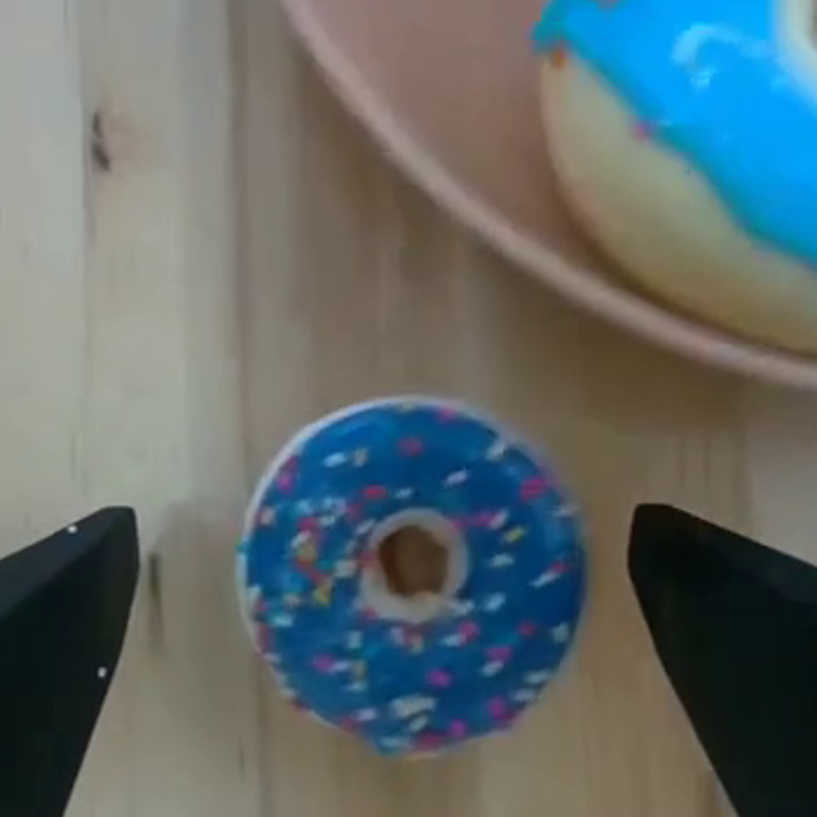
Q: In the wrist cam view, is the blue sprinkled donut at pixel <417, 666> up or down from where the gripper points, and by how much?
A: 8 mm down
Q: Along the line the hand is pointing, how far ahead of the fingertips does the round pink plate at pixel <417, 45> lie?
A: 39 mm
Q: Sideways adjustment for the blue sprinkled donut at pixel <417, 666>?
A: 2 mm to the right
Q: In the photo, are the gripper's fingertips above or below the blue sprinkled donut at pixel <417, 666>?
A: above
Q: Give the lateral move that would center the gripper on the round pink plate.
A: 5 mm to the right
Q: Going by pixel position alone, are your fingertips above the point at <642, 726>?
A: yes
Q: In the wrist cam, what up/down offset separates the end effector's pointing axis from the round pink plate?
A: 70 mm up
